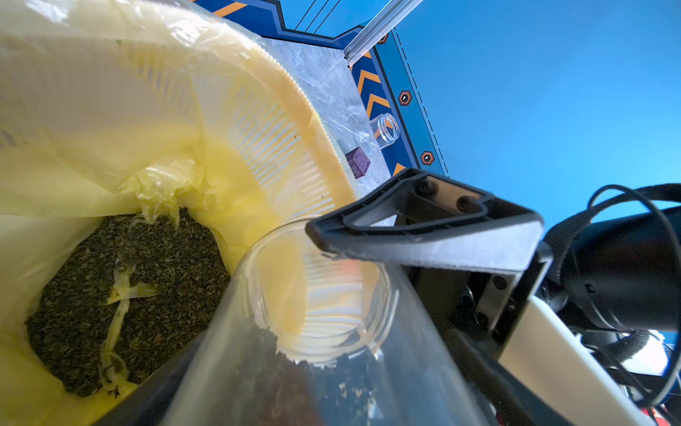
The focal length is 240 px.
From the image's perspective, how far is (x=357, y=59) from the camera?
0.805 m

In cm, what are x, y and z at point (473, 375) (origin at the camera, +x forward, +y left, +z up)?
(7.9, -4.7, -5.2)

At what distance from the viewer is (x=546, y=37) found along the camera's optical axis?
1.748 ft

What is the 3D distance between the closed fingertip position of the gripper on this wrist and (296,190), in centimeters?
14.5

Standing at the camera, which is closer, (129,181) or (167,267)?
(129,181)

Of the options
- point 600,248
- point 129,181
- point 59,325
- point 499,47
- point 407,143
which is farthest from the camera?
point 407,143

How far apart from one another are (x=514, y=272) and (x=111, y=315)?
401 millimetres

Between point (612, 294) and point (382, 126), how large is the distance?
22.54 inches

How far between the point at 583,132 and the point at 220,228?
0.786 m

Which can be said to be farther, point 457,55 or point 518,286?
point 457,55

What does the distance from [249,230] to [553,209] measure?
30.09 inches

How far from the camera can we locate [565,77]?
1.755 feet

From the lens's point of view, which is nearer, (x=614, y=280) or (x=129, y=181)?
(x=614, y=280)

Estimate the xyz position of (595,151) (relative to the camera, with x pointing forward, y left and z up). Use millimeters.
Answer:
(542, -600, 124)

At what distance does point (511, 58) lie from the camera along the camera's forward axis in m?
0.580

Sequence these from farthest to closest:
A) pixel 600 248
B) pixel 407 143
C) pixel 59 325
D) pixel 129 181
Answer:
pixel 407 143 → pixel 59 325 → pixel 129 181 → pixel 600 248

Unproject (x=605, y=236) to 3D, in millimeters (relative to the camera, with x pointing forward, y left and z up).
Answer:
(138, -159, -15)

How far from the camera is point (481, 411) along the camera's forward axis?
0.252 ft

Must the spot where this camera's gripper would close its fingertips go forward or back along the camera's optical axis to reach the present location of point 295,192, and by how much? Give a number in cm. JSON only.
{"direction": "forward", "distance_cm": 12.5}

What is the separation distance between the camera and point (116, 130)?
0.549 feet

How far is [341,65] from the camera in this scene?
73.0cm

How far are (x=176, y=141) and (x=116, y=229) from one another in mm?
184

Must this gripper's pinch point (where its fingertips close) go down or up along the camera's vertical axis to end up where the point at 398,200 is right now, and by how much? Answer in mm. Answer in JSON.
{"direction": "up", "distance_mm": 54}

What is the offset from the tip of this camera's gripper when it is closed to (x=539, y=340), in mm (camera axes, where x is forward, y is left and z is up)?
(10, -92, -4)

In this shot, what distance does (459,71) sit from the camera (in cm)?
65.6

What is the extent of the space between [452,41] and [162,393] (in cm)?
83.5

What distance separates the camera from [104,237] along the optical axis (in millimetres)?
296
